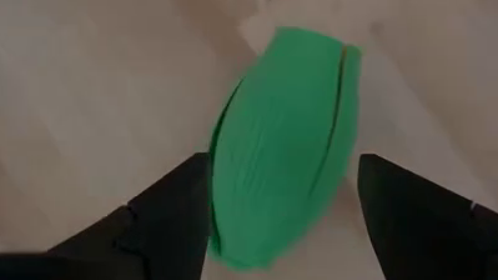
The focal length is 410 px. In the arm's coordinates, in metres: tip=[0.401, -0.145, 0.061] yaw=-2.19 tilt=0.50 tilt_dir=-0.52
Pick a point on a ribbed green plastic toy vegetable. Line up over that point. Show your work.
Ribbed green plastic toy vegetable: pixel (285, 133)
Spot straight below the gripper: (284, 173)
Gap right in the image ≈ 0.000 m
Gap up in the image ≈ 0.014 m
Image right, in the arm's axes = (cos(yaw), sin(yaw)) = (cos(-2.19), sin(-2.19)) = (-0.580, -0.814)
Image up, in the arm's axes = (-sin(yaw), cos(yaw)) = (0.814, -0.580)
Move = gap right · image right + gap up · image up = 0.000 · (-0.580, -0.814) + 0.014 · (0.814, -0.580) = (0.011, -0.008) m
Goal = tip + move = (0.401, -0.145) + (0.011, -0.008) = (0.412, -0.153) m
Distance to move = √(0.011² + (-0.008)²) = 0.014 m
Lined up before the move (within 0.02 m)? 0.014 < 0.02, so yes
